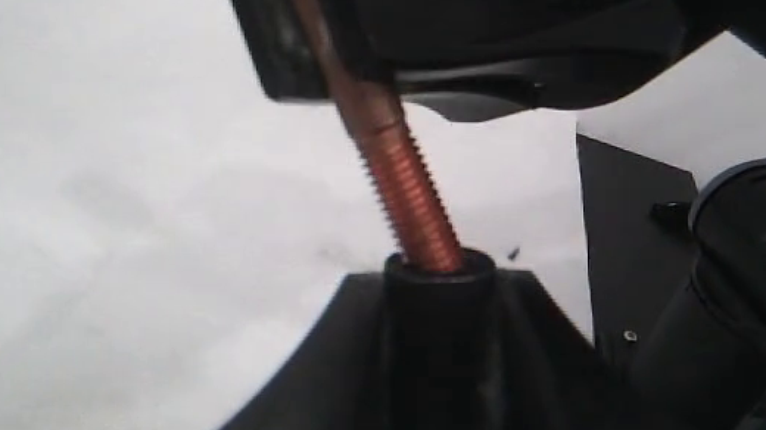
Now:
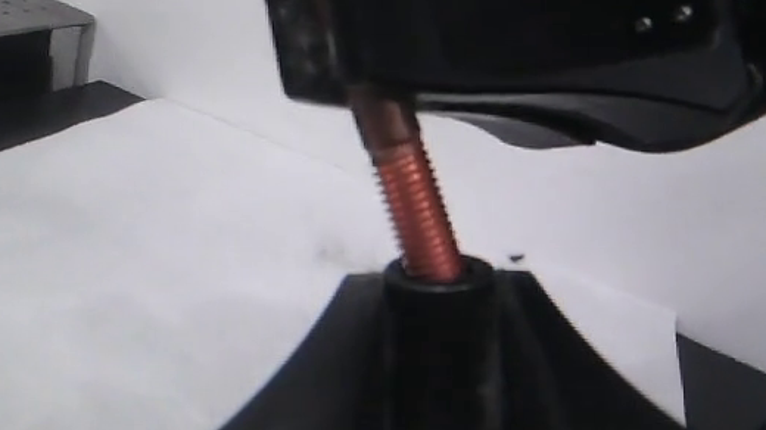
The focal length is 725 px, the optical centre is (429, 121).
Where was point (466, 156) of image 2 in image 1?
out of view
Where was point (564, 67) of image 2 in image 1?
moved
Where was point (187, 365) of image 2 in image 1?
[80, 210]
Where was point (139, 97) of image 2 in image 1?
out of view
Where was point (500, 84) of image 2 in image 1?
moved
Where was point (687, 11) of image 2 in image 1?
moved
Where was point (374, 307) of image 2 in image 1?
on the gripper
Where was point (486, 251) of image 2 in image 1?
hidden
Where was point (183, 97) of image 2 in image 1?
out of view
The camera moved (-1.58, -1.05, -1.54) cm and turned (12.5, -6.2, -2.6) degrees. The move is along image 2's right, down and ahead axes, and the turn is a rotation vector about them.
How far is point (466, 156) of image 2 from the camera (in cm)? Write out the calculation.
In image 1: out of view, so can't triangulate
Depth by eye ≈ 67.5 cm
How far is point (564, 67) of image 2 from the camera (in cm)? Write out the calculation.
In image 1: it moved, so can't triangulate
Depth by eye ≈ 11.0 cm
